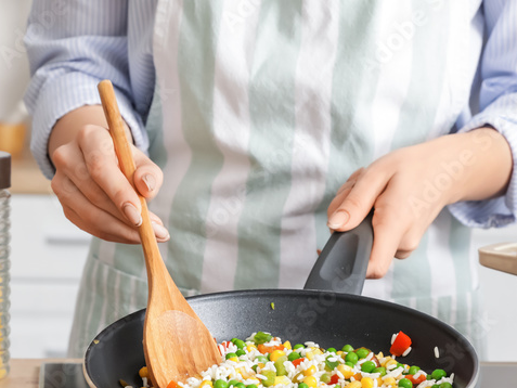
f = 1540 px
Find the real distance, not the image one, between the frying pan at (292,323) and the wooden spoon at (164,297). Answer in centimetres. -> 12.7
Depth reading at the frying pan, in centimetres? -> 115.6
